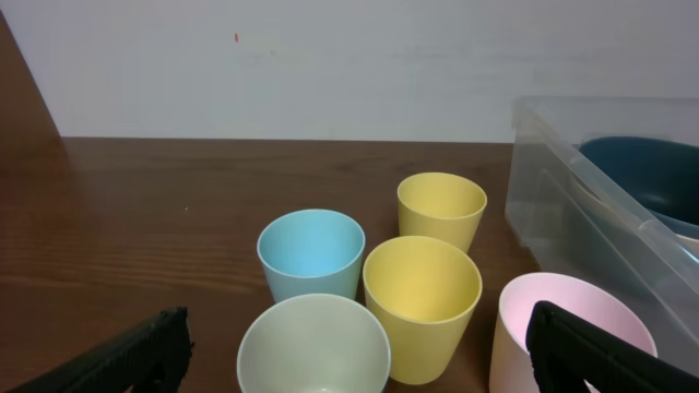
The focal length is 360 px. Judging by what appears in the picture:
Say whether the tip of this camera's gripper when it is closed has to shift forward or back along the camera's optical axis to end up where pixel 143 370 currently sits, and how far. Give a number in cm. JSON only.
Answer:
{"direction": "back", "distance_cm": 2.0}

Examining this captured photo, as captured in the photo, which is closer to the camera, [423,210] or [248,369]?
[248,369]

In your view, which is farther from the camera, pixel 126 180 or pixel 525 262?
pixel 126 180

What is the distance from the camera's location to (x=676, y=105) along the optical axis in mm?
363

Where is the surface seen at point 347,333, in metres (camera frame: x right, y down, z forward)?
(-0.002, 0.081, 0.210)

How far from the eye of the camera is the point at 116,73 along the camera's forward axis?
1.842 ft

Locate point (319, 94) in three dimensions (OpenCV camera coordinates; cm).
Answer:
(-5.2, -16.5, 56.6)

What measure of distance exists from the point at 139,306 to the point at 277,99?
372 mm

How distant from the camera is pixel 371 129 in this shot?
59.5 cm

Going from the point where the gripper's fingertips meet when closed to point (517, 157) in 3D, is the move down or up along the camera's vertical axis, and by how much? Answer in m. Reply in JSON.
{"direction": "up", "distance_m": 0.076}

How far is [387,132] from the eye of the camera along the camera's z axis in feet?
1.956

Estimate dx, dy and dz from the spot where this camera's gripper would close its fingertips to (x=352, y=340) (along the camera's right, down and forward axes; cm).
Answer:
(0.1, 5.1, 11.5)

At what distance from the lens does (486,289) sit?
327 millimetres

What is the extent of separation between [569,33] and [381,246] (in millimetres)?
473

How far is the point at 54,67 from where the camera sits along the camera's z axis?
1.835 feet

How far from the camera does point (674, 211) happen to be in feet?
1.193

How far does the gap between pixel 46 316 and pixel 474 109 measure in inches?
23.04

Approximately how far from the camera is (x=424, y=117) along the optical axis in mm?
580

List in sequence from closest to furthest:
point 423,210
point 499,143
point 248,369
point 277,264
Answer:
point 248,369 < point 277,264 < point 423,210 < point 499,143

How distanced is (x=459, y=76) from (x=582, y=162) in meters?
0.329

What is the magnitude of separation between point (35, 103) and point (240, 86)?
34.3 cm

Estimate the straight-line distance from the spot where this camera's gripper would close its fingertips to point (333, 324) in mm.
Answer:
124

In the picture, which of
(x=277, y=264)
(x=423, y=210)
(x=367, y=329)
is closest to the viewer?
(x=367, y=329)

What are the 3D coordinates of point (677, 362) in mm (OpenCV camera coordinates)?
(166, 85, 180)

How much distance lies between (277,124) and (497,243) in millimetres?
393

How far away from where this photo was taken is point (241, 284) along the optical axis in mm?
332

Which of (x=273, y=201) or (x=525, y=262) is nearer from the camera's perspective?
(x=525, y=262)
